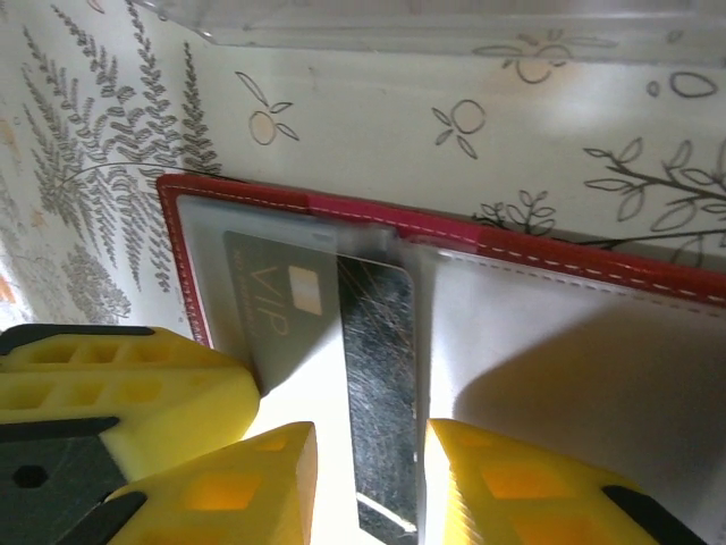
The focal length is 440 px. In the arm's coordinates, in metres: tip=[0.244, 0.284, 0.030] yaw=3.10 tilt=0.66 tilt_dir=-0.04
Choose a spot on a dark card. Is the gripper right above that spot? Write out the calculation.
Dark card: pixel (380, 375)
Going straight down, the gripper lands at: (407, 404)
Offset right in the picture ≈ -0.007 m
Offset up in the picture ≈ 0.006 m
Picture right, in the arm's axes = (cos(yaw), sin(yaw)) = (cos(3.10), sin(3.10)) = (-0.999, 0.042)
Picture up, in the arm's axes = (-sin(yaw), cos(yaw)) = (-0.042, -0.999)
Move = offset right · picture right + offset up · picture up = -0.007 · (-0.999, 0.042) + 0.006 · (-0.042, -0.999) = (0.007, -0.006) m
New position = tip + move = (0.244, 0.284) + (0.007, -0.006) = (0.251, 0.278) m
Length of the move = √(0.007² + (-0.006)²) = 0.009 m
Lined up (within 0.02 m)? 0.009 < 0.02, so yes
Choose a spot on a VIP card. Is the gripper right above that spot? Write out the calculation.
VIP card: pixel (272, 301)
Going straight down, the gripper lands at: (407, 404)
Offset right in the picture ≈ -0.041 m
Offset up in the picture ≈ 0.015 m
Picture right, in the arm's axes = (cos(yaw), sin(yaw)) = (cos(3.10), sin(3.10)) = (-0.999, 0.042)
Picture up, in the arm's axes = (-sin(yaw), cos(yaw)) = (-0.042, -0.999)
Move = offset right · picture right + offset up · picture up = -0.041 · (-0.999, 0.042) + 0.015 · (-0.042, -0.999) = (0.040, -0.017) m
New position = tip + move = (0.244, 0.284) + (0.040, -0.017) = (0.284, 0.267) m
Length of the move = √(0.040² + (-0.017)²) = 0.043 m
Lined up (within 0.02 m)? 0.043 ≥ 0.02, so no
